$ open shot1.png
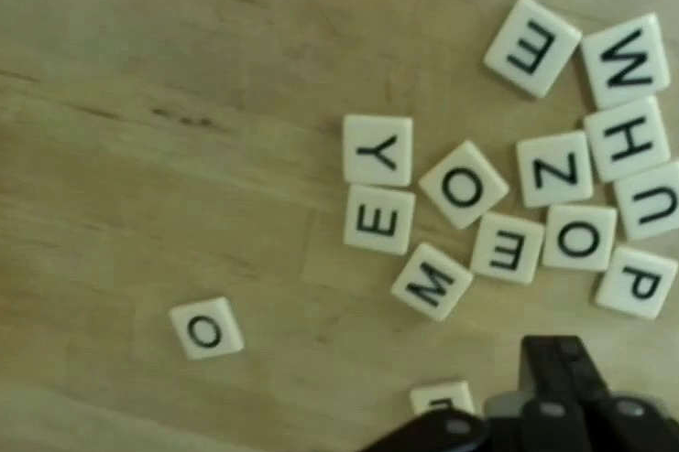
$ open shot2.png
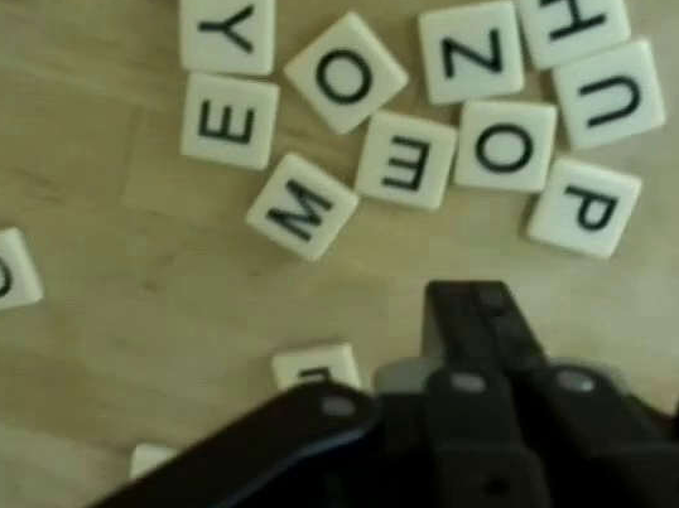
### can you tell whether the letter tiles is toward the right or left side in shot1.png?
right

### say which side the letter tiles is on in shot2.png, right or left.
right

